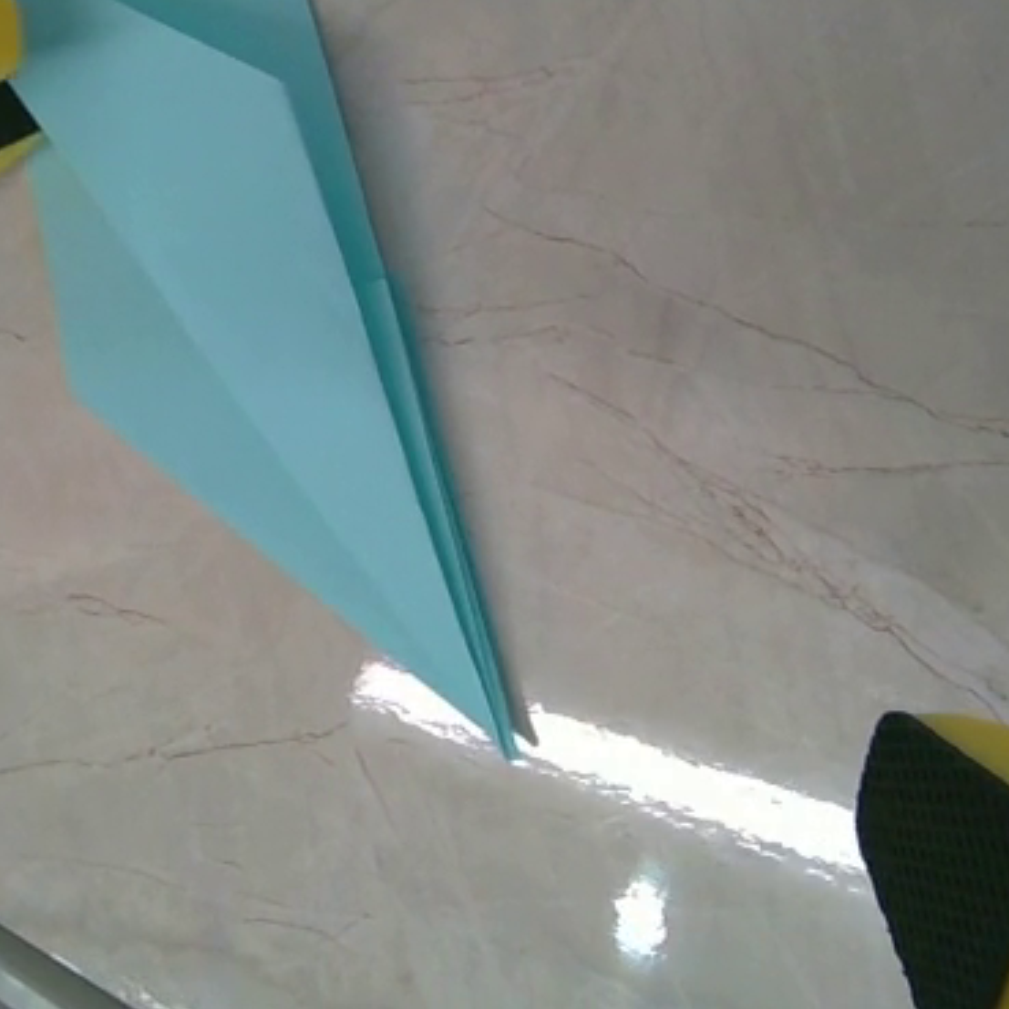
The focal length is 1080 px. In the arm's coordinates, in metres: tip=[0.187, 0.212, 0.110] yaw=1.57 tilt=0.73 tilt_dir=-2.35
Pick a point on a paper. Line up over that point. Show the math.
Paper: at (236, 329)
Spot straight below the gripper: (702, 589)
Error right in the picture ~ -0.086 m
Error up in the picture ~ 0.047 m
Picture right, in the arm's axes = (cos(yaw), sin(yaw)) = (cos(1.57), sin(1.57)) = (0.001, 1.000)
Picture up, in the arm's axes = (-sin(yaw), cos(yaw)) = (-1.000, 0.001)
Move = error right * picture right + error up * picture up = -0.086 * (0.001, 1.000) + 0.047 * (-1.000, 0.001) = (-0.047, -0.086) m
Goal = tip + move = (0.187, 0.212) + (-0.047, -0.086) = (0.140, 0.126) m
Length of the move = sqrt((-0.047)**2 + (-0.086)**2) = 0.098 m
Lined up already (within 0.02 m)? 0.098 >= 0.02, so no
